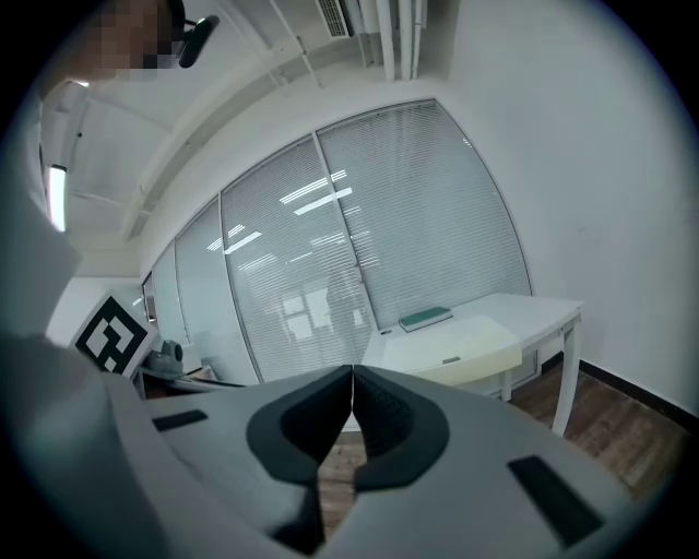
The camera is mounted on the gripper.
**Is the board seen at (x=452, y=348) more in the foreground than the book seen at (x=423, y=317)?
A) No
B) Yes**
B

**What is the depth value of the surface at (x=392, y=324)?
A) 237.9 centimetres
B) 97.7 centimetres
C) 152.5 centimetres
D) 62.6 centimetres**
B

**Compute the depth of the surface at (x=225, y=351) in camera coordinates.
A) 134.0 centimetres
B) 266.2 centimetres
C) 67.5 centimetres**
A

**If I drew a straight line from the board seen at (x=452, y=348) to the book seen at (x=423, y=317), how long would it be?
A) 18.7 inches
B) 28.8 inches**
A

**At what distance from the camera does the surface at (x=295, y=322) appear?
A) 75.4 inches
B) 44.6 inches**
B

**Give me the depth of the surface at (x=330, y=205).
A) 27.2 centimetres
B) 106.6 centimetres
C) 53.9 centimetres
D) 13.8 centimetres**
B

